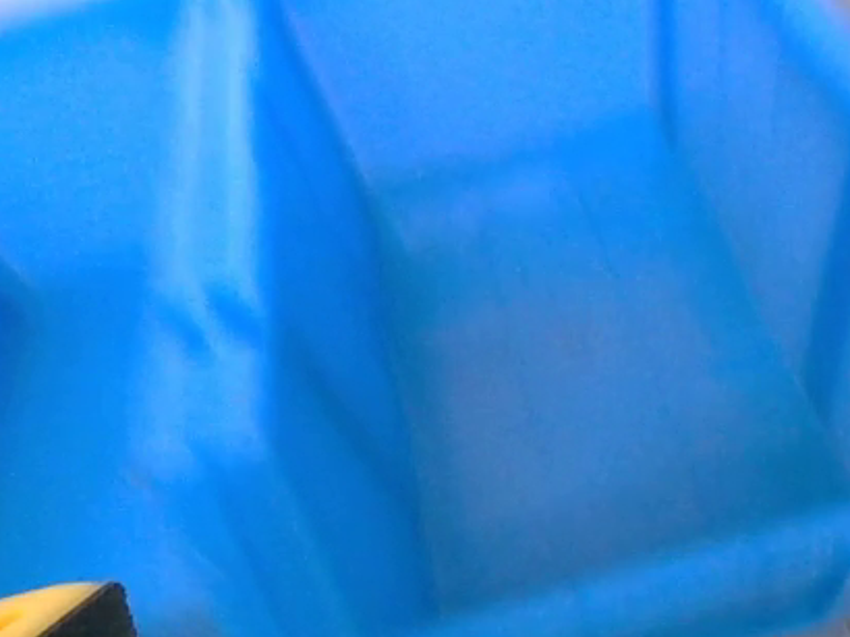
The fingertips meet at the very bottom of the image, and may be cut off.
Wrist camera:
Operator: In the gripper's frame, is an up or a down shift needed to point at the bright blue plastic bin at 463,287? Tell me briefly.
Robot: You'd move down.
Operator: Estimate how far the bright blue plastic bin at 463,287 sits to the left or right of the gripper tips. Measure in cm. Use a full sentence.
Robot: Compared with the fingertips, the bright blue plastic bin at 463,287 sits off to the side by 2.2 cm left.
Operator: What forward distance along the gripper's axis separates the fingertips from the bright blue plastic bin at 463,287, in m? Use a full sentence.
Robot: Projected onto the approach axis, the distance from the fingertips to the bright blue plastic bin at 463,287 comes to 0.209 m.
